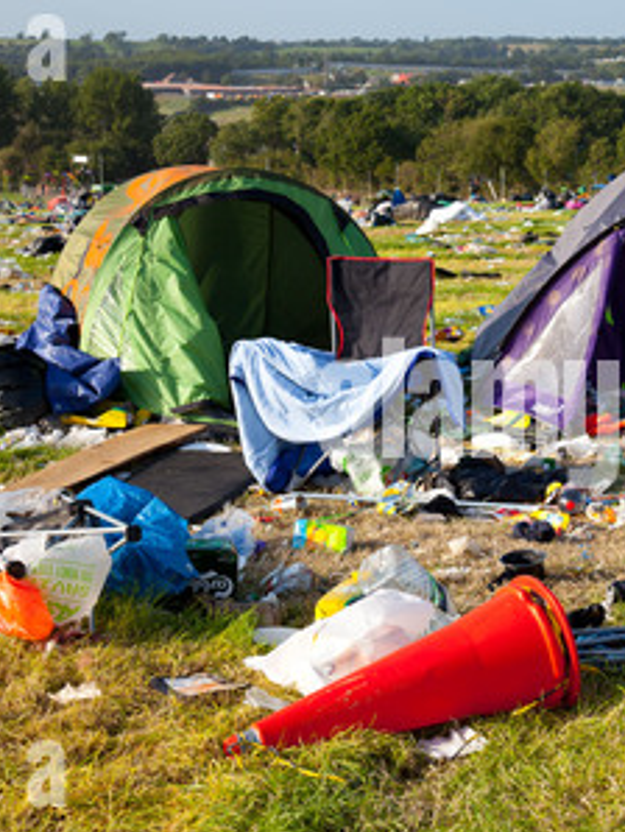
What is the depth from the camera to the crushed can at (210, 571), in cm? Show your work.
Edge pixels: (214, 538), (214, 598)
Physical size across the view ≈ 24.7 cm
Size in the image = 598 − 538 = 60 px
Focal length ≈ 1100 px
Distance from the camera = focal length × physical size / size in the image = 1100 × 24.7 / 60 = 452.8 cm
